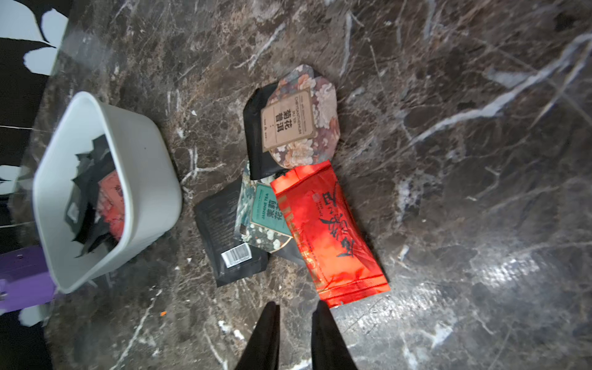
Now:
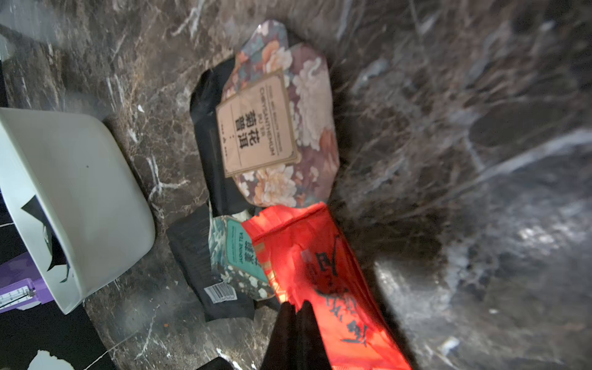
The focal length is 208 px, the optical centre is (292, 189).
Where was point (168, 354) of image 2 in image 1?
[156, 352]
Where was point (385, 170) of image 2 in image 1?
[364, 143]
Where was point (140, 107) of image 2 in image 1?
[193, 112]
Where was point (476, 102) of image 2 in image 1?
[405, 107]
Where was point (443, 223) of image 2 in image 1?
[395, 170]
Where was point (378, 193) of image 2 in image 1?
[360, 158]
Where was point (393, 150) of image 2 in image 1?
[368, 132]
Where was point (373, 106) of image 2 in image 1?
[357, 109]
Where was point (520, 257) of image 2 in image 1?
[432, 184]
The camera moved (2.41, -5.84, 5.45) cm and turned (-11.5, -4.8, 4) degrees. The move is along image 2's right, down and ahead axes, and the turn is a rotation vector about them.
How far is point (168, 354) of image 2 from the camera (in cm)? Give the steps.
Same point in image 1: (156, 352)
Lens distortion: small, but non-square pixels can throw off triangulation
Depth ~ 30.8 cm
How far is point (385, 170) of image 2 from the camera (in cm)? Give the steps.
Same point in image 1: (364, 143)
Lens distortion: small
With the camera's turn undone = (364, 143) rotated by (11.5, 4.8, -4) degrees = (385, 88)
Parallax in y = 88 - 170 = -82 px
Pixels from centre = 88 - 189 = -101 px
Depth = (focal length * move down - pixels from centre * move ahead) / parallax = (208 * (-5.84) - (-101) * 5.45) / (-82) = (-1214.72 - (-550.45)) / (-82) = -664.27 / (-82) = 8.1 cm
